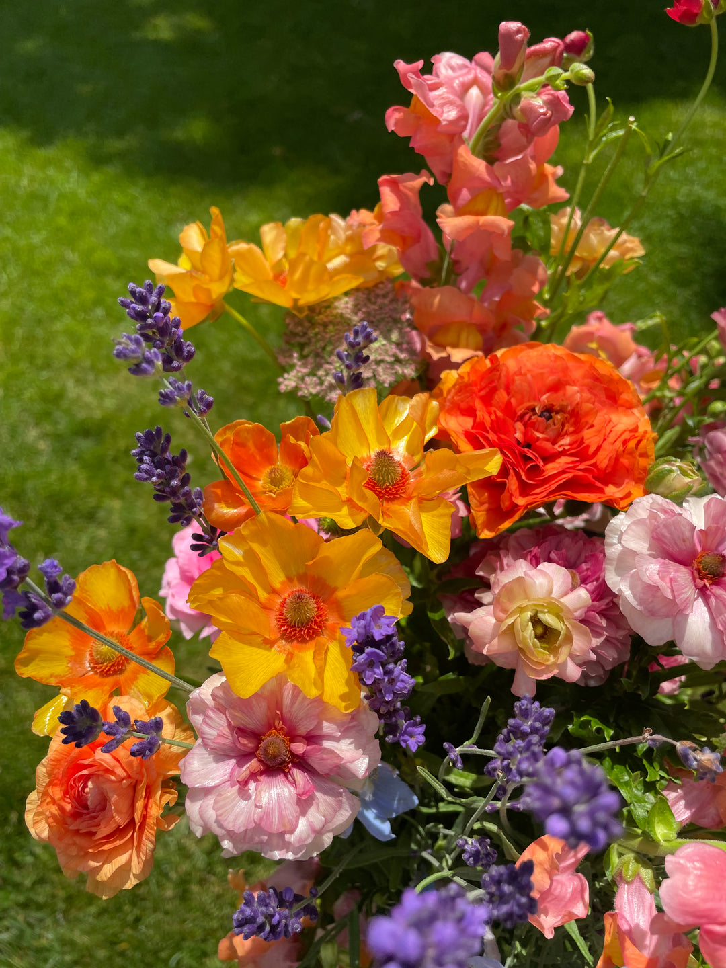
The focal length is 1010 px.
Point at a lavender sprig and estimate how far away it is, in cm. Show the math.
Location: (353, 357)
Endpoints: (343, 392), (365, 323)
Size in the image = sqrt((365 - 343)^2 + (392 - 323)^2) = 72 px
Physical size: about 2.4 cm
Depth = focal length * physical size / size in the image = 1010 * 2.4 / 72 = 33.7 cm
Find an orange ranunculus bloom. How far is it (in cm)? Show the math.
Location: (295, 604)
Endpoints: (214, 622), (407, 581)
Size in the image = sqrt((407 - 214)^2 + (622 - 581)^2) = 197 px
Physical size: about 5.8 cm
Depth = focal length * physical size / size in the image = 1010 * 5.8 / 197 = 29.7 cm
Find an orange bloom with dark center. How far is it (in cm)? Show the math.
Location: (547, 431)
Endpoints: (440, 413), (651, 451)
Size in the image = sqrt((651 - 440)^2 + (451 - 413)^2) = 214 px
Physical size: about 7.2 cm
Depth = focal length * physical size / size in the image = 1010 * 7.2 / 214 = 34.0 cm
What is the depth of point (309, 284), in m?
0.385
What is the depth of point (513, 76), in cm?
34.4
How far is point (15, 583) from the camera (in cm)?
25.8
